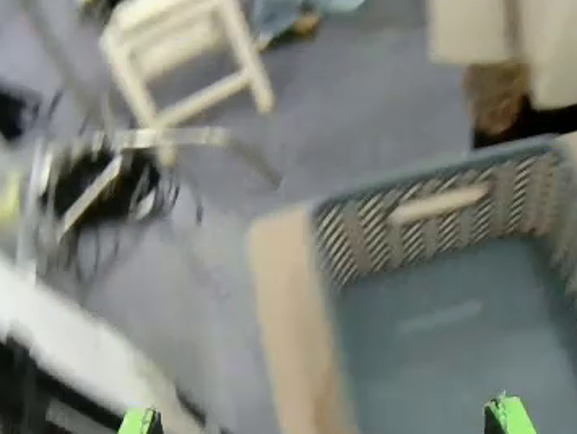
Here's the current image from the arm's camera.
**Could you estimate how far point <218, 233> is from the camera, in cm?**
177.1cm

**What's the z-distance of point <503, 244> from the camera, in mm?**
536mm

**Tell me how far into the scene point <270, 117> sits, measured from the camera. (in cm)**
197.7cm

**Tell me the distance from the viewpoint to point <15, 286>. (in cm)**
127.5cm

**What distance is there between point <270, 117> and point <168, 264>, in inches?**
23.7in

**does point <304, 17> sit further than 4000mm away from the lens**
no

